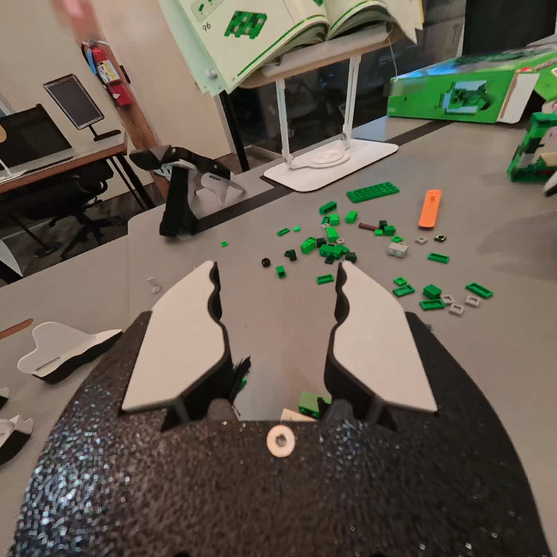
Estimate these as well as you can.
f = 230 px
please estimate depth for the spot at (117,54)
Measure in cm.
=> 251.4
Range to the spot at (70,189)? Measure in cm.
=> 123.3
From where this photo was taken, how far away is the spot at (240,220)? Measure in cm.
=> 36.4
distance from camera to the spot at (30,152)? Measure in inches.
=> 70.8
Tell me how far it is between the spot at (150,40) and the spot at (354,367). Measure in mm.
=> 3915
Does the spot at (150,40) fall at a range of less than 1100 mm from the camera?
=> No.
